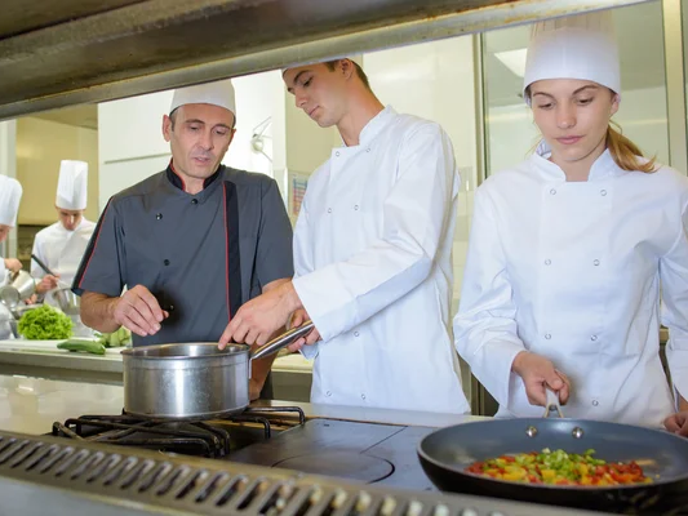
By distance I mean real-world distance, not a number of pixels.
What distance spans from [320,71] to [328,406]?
791 mm

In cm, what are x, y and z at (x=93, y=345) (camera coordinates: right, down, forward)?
(-109, 38, 290)

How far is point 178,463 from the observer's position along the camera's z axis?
0.75 meters

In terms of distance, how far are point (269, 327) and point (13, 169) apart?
550cm

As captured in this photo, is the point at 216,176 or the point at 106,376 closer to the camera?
the point at 216,176

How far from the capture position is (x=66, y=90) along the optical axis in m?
1.13

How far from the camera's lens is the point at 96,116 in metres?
6.62

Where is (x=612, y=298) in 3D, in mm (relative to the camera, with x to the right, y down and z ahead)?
(538, 81, 1346)

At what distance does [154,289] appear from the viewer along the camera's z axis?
182 centimetres

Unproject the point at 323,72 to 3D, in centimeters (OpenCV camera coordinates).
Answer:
(-5, -44, 160)

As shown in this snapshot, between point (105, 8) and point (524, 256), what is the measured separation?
0.94 meters

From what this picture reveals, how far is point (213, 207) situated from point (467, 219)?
195cm

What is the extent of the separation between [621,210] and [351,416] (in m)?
0.69

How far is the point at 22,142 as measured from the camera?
649 cm

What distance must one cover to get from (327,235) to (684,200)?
0.79 meters

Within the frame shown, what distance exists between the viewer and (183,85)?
1.03 meters

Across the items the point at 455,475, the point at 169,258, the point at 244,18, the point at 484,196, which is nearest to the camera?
the point at 455,475

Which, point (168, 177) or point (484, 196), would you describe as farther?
point (168, 177)

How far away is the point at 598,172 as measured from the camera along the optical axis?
140cm

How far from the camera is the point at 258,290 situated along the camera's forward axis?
1.86 meters

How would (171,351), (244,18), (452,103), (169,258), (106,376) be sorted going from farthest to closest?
(452,103) → (106,376) → (169,258) → (171,351) → (244,18)

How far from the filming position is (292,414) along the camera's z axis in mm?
1191
